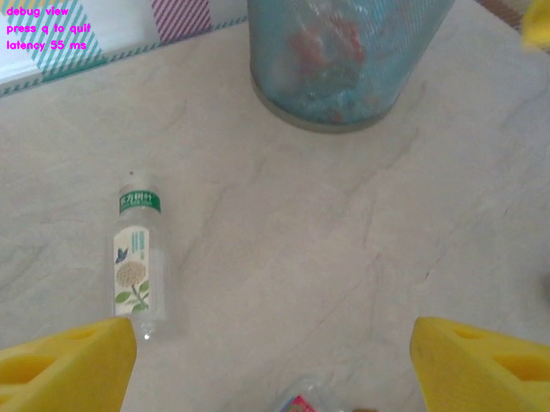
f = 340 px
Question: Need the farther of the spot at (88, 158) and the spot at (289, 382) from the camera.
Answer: spot at (88, 158)

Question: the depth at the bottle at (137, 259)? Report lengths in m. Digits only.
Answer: 0.287

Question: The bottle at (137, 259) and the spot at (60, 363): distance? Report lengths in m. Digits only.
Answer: 0.235

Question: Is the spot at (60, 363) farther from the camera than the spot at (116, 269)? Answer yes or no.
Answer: no

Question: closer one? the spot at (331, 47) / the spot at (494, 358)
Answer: spot at (494, 358)

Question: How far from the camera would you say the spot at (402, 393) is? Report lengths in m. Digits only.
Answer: 0.304

